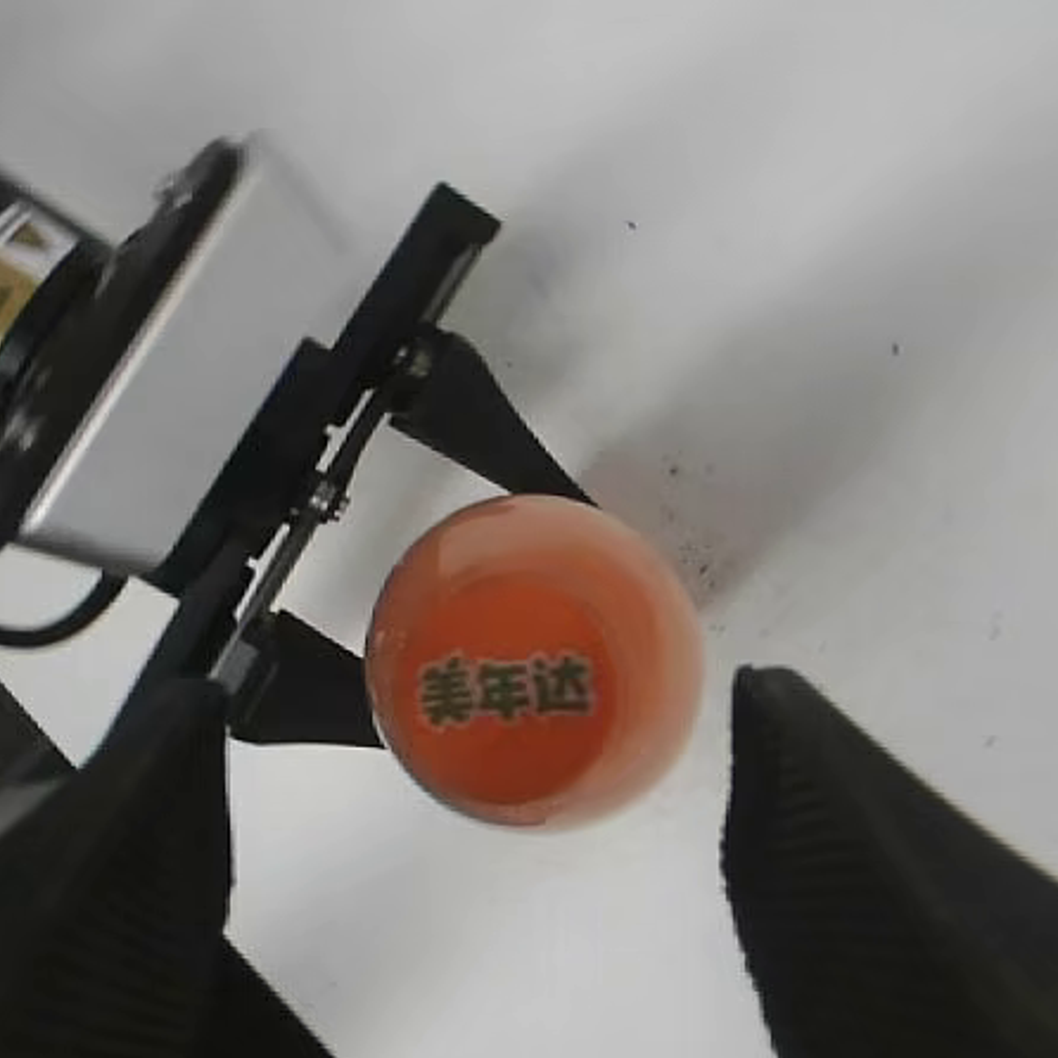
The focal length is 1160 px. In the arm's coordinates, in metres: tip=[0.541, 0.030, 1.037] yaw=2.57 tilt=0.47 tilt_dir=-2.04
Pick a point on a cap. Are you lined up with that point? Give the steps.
Cap: pixel (534, 663)
Going straight down, the gripper lands at: (491, 727)
Error right in the image ≈ 0.005 m
Error up in the image ≈ 0.008 m
Image right, in the arm's axes = (cos(yaw), sin(yaw)) = (cos(2.57), sin(2.57)) = (-0.841, 0.541)
Image up, in the arm's axes = (-sin(yaw), cos(yaw)) = (-0.541, -0.841)
Move = error right * image right + error up * image up = 0.005 * (-0.841, 0.541) + 0.008 * (-0.541, -0.841) = (-0.009, -0.004) m
Goal = tip + move = (0.541, 0.030) + (-0.009, -0.004) = (0.532, 0.026) m
Length of the move = sqrt((-0.009)^2 + (-0.004)^2) = 0.010 m
Lined up (within 0.02 m)? 0.010 < 0.02, so yes
